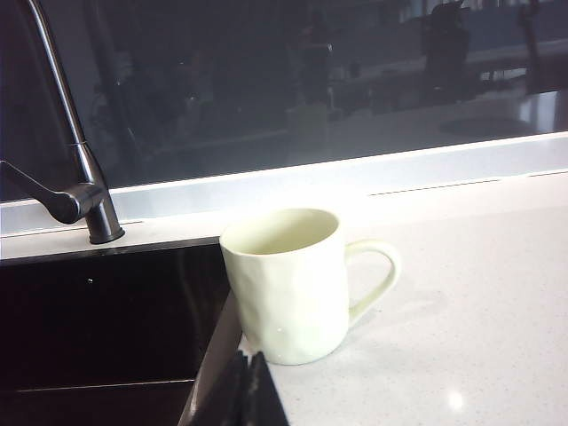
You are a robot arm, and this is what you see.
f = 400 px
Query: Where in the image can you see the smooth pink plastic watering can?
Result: I don't see any smooth pink plastic watering can in this image.
